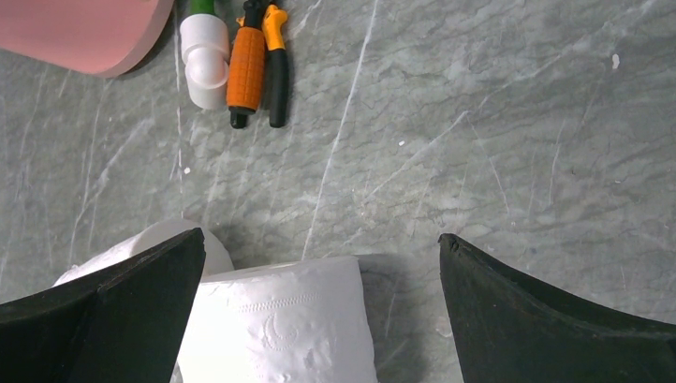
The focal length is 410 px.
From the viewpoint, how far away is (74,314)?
77 millimetres

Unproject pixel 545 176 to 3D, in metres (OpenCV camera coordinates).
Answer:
(0.122, -0.009, 0.240)

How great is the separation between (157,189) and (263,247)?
5.31 inches

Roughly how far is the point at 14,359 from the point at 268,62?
0.290 m

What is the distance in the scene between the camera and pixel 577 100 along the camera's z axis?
234 mm

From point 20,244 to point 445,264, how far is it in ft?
1.821

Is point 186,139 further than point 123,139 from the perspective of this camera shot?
No

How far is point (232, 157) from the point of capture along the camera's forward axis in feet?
1.134

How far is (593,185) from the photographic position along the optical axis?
229 millimetres

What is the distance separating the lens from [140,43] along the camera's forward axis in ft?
1.208

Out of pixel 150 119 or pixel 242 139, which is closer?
pixel 242 139

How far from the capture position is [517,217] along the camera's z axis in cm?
24.5

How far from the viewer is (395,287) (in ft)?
0.911

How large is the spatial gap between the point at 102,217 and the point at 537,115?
414 mm

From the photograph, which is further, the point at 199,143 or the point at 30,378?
the point at 199,143

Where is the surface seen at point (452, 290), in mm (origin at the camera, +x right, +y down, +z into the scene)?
(37, 32, 131)

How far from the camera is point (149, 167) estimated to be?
0.392 meters

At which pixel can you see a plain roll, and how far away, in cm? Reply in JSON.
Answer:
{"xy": [276, 341], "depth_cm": 20.1}
